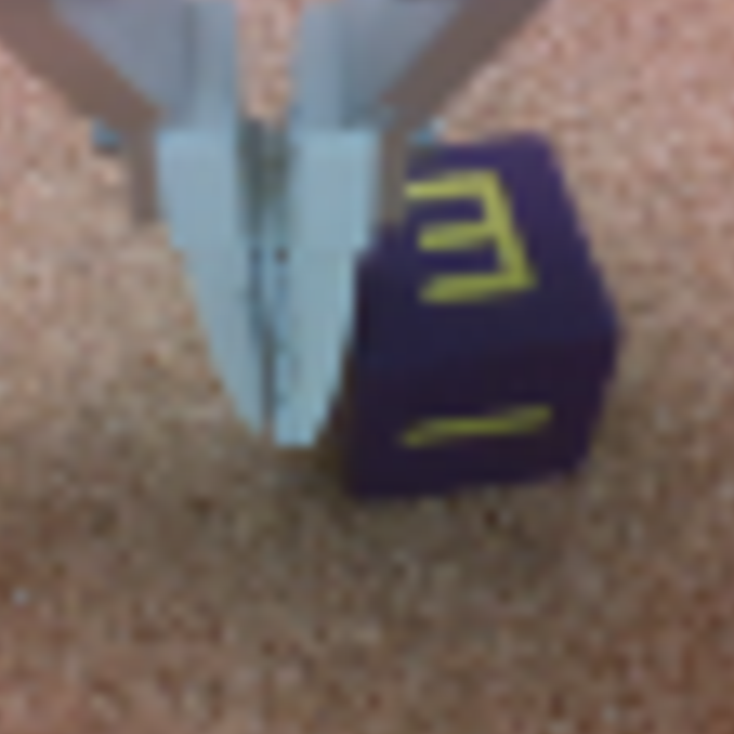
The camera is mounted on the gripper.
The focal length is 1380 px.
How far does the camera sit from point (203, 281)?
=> 224 mm
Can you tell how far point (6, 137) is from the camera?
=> 241 mm
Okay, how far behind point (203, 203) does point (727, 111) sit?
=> 35 mm
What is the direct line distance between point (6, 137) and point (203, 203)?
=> 51 mm
